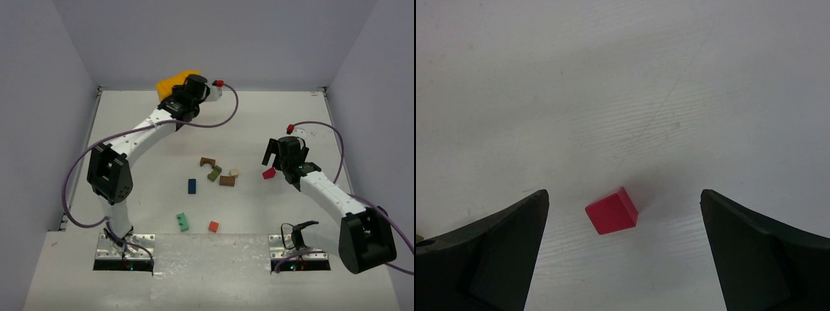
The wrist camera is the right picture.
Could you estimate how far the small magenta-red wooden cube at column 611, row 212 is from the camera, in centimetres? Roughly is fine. 20 cm.
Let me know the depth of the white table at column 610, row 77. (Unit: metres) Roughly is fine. 0.23 m.
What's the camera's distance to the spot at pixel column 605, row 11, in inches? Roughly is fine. 9 in.
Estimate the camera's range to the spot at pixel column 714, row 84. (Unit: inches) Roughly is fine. 9 in.
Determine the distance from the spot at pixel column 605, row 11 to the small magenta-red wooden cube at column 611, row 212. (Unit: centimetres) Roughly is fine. 18 cm.
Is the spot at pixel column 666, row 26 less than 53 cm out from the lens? Yes.
